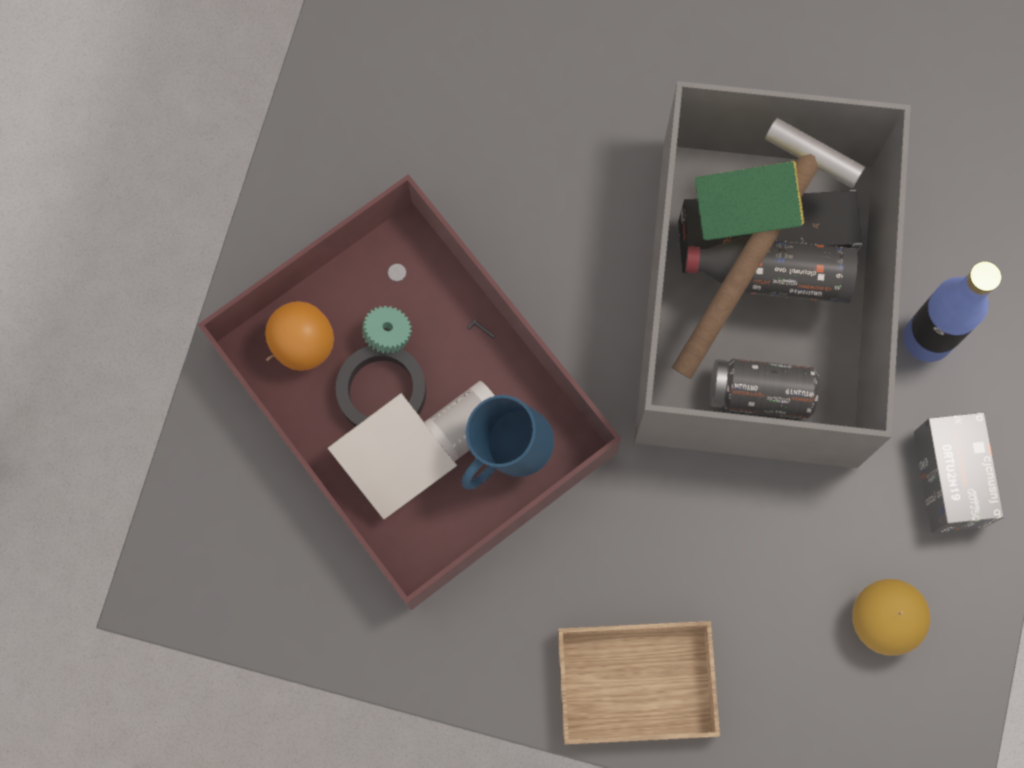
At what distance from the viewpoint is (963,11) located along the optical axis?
190.1 cm

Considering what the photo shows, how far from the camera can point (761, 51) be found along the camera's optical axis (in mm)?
1890

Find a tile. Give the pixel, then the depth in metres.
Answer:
(392, 456), 1.707 metres

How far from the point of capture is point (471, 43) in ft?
6.223

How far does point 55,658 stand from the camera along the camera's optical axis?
2620 mm

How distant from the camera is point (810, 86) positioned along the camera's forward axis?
187.8cm

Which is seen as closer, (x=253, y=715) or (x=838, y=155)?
(x=838, y=155)

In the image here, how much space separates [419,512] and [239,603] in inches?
9.00

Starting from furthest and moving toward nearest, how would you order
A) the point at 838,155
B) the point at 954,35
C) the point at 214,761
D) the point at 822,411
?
the point at 214,761 > the point at 954,35 > the point at 822,411 > the point at 838,155

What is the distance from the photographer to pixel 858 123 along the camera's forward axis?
5.689ft

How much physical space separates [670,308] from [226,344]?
529mm

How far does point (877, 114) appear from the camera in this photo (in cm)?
170.6

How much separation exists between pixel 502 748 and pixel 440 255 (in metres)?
1.080

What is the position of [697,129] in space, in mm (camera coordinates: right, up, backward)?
(220, 302, -1801)

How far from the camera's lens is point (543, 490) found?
5.754 ft

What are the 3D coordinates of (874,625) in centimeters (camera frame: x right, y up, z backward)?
(39.3, -26.2, -164.7)

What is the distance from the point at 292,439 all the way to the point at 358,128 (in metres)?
0.398

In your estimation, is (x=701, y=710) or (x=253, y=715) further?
(x=253, y=715)
